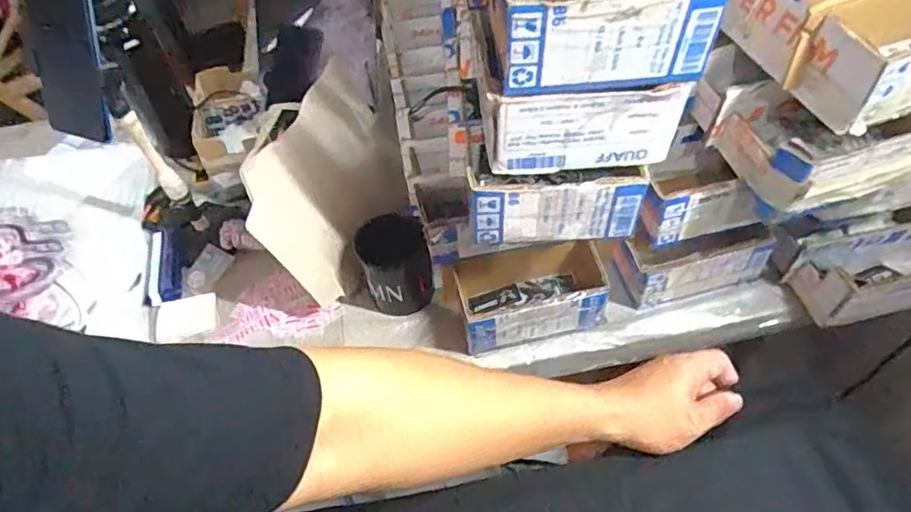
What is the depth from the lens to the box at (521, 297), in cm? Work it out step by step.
Edge pixels: (461, 309), (608, 281)
True span parallel to the image plane ≈ 16.6 cm
Apparent span = √((608 - 461)² + (309 - 281)²) = 150 px
Focal length ≈ 590 px
Depth = focal length × true span / apparent span = 590 × 16.6 / 150 = 65.3 cm
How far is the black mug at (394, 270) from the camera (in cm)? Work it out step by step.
Edge pixels: (381, 214), (413, 313)
True span parallel to the image plane ≈ 12.0 cm
Apparent span = √((413 - 381)² + (313 - 214)²) = 104 px
Depth = focal length × true span / apparent span = 590 × 12.0 / 104 = 68.1 cm
